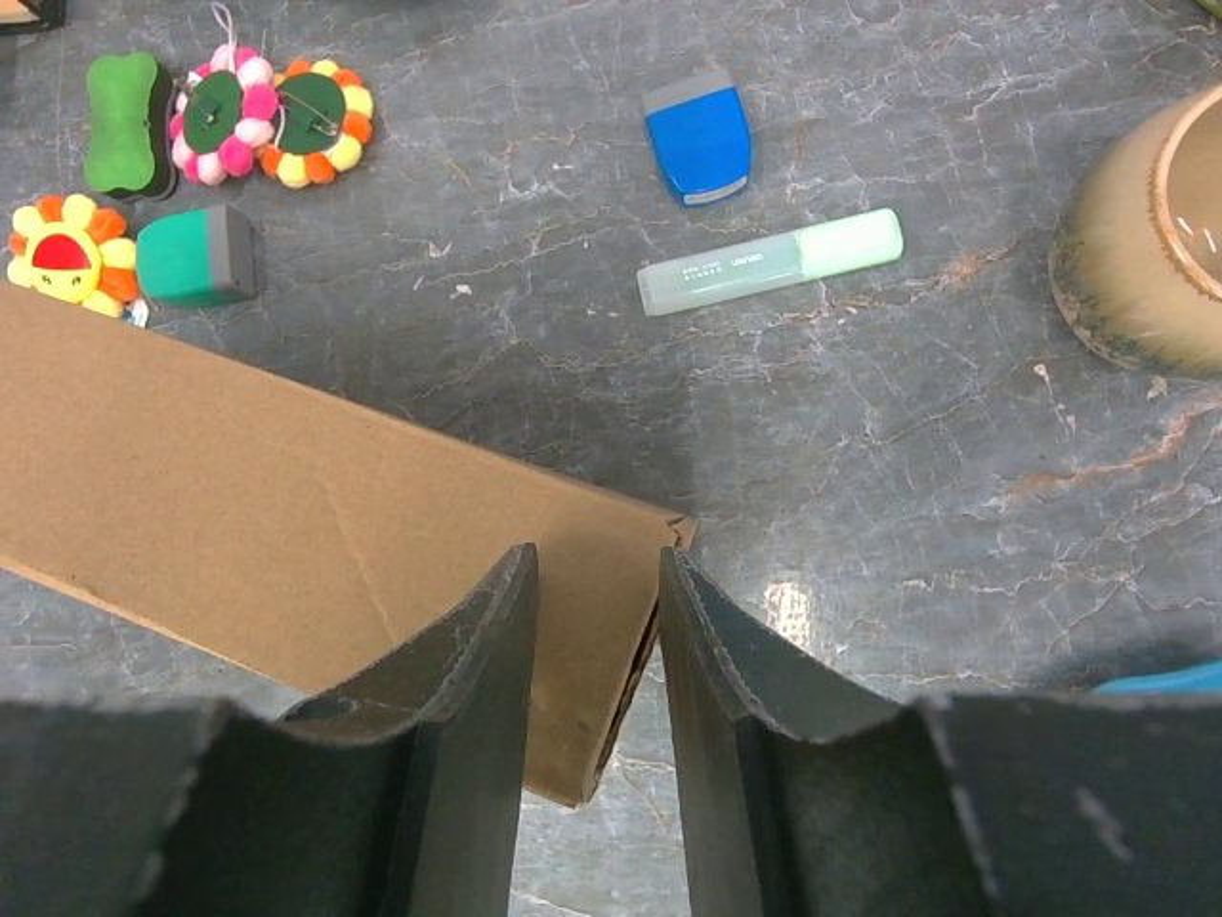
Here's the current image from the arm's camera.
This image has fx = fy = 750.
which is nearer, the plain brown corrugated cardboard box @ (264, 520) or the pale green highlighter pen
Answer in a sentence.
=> Comparing how far the plain brown corrugated cardboard box @ (264, 520) and the pale green highlighter pen are from the camera, the nearer is the plain brown corrugated cardboard box.
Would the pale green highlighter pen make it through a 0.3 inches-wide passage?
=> No
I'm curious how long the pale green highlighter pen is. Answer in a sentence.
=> The longest visible dimension of the pale green highlighter pen is 4.6 inches.
